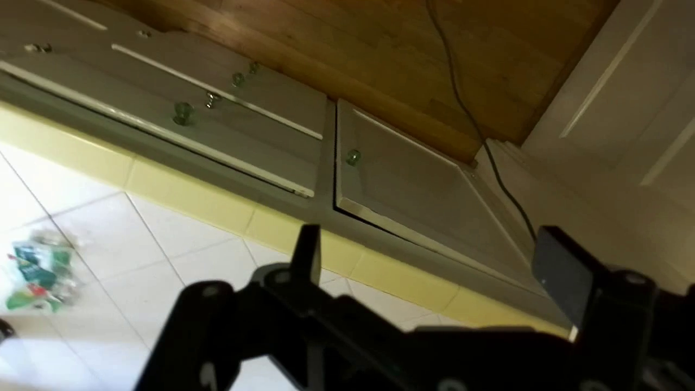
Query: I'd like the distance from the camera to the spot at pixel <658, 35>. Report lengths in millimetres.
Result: 1113
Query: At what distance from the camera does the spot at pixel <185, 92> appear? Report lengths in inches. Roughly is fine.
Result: 29
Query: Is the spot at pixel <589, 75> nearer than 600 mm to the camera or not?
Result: no
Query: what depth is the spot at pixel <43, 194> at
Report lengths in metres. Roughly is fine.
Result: 0.49
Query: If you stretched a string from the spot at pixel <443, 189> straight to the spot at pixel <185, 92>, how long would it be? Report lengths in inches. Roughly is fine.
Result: 25
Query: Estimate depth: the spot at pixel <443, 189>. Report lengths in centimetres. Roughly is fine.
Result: 100
